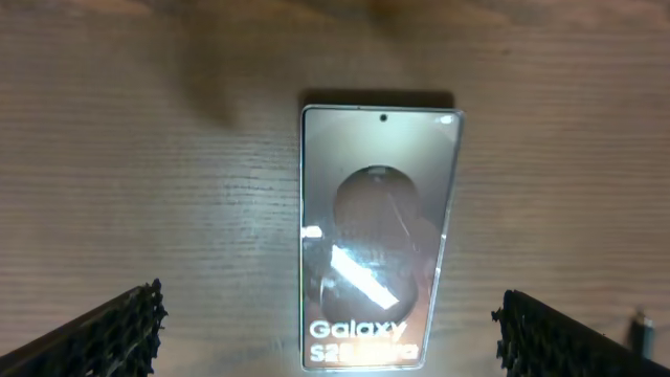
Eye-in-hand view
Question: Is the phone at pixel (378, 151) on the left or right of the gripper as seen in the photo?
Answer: right

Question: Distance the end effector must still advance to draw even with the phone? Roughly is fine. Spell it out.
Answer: eighty-six millimetres

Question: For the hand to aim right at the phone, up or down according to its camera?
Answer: up

